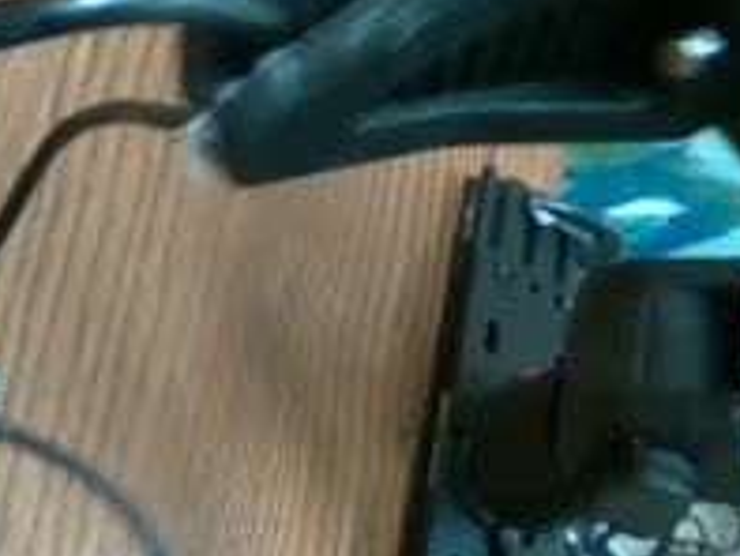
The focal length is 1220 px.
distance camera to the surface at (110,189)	498 millimetres
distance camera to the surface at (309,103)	133 millimetres
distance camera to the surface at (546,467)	458 millimetres
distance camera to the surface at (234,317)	512 millimetres
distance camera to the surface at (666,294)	427 millimetres
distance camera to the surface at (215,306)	509 millimetres
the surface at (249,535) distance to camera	481 millimetres
